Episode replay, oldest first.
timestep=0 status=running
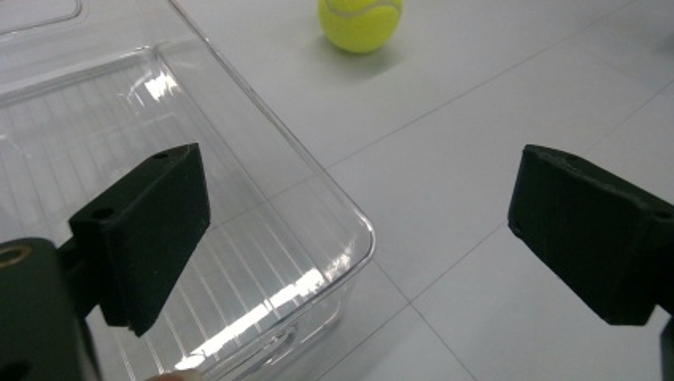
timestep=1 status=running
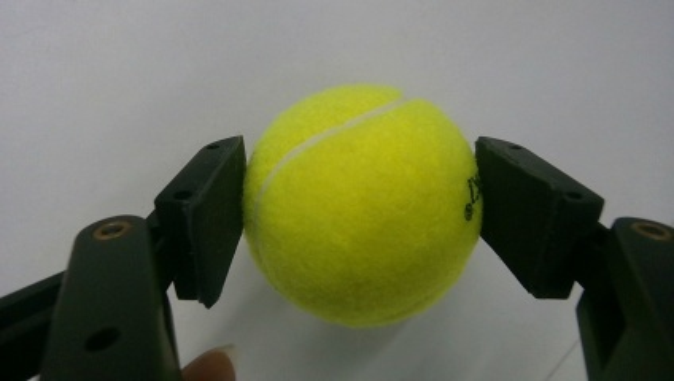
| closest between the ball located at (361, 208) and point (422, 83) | The ball located at (361, 208) |
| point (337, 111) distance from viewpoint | 0.076 m |
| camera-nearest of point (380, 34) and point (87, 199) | Point (87, 199) |
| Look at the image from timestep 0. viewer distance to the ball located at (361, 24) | 0.249 m |
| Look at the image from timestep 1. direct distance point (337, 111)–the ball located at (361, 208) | 0.023 m |
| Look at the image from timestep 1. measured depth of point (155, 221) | 0.079 m |
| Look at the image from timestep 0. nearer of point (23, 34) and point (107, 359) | Point (107, 359) |
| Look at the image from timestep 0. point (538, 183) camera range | 0.083 m |
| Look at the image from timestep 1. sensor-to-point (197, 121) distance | 0.146 m |
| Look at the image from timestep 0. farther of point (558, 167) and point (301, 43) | Point (301, 43) |
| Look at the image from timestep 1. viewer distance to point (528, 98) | 0.157 m |
